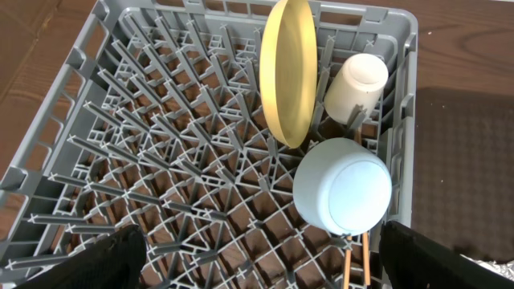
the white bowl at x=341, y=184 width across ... 107 millimetres.
